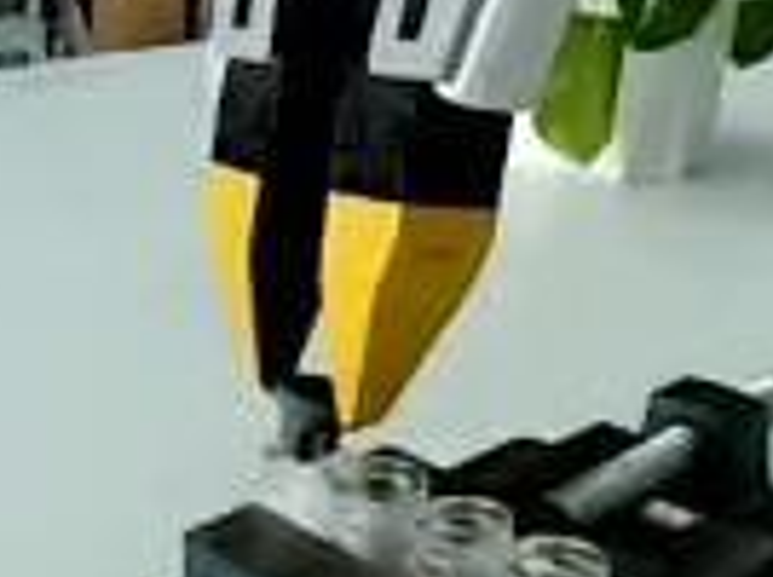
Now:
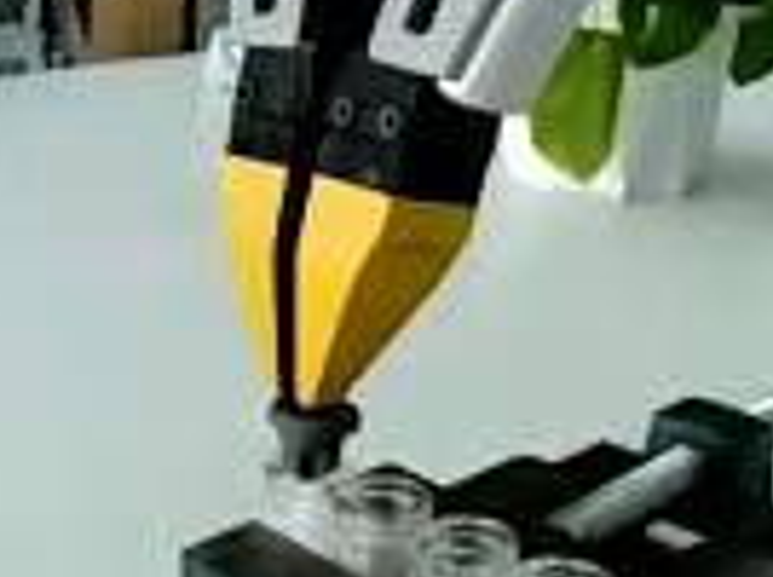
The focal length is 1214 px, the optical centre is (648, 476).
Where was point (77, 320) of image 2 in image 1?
[80, 309]
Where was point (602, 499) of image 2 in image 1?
[599, 478]
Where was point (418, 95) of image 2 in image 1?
moved
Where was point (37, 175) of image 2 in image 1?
[39, 166]
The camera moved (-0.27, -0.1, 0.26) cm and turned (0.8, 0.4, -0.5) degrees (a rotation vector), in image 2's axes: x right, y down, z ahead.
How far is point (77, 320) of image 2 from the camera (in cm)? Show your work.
In image 1: (80, 309)
Lens distortion: too large to triangulate
Depth ≈ 45.2 cm
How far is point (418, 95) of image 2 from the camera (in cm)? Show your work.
In image 1: it moved, so can't triangulate
Depth ≈ 19.8 cm
